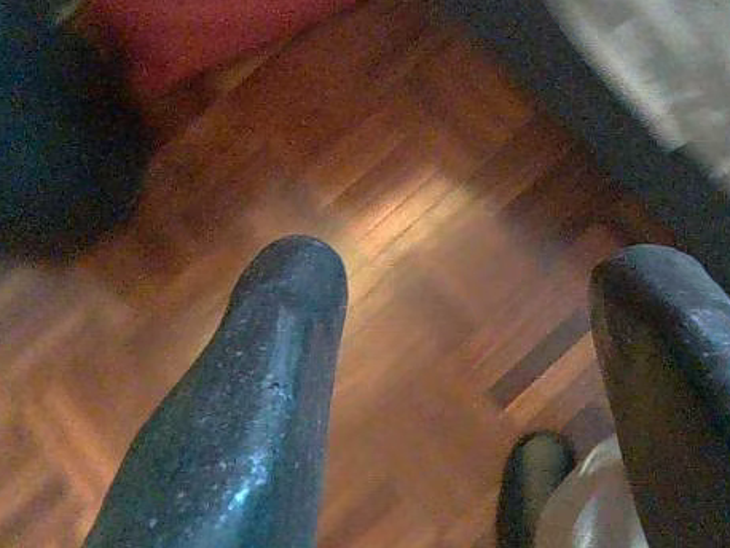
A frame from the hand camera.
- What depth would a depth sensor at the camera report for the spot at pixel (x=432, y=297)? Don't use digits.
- twenty-five inches
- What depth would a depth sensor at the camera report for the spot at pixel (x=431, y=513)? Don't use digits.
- twenty-five inches
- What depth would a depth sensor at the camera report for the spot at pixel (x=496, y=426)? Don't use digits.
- twenty-five inches
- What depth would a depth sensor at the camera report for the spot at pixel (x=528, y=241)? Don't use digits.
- twenty-five inches
